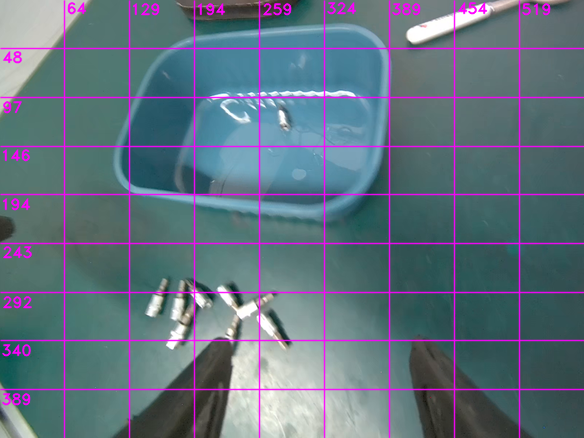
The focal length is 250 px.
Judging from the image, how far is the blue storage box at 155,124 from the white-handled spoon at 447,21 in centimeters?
approx. 33.9 cm
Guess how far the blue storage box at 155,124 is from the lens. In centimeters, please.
approx. 27.9 cm
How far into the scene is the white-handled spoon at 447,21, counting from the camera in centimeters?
approx. 25.6 cm
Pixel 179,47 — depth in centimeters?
approx. 27.3 cm
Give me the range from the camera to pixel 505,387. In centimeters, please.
approx. 16.8 cm
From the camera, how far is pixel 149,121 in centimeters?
approx. 27.3 cm
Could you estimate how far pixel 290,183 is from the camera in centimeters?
approx. 26.2 cm
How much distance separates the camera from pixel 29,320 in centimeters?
approx. 30.6 cm
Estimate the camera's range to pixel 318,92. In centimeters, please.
approx. 28.6 cm
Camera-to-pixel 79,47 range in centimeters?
approx. 46.2 cm
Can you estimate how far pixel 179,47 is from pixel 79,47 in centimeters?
approx. 33.4 cm
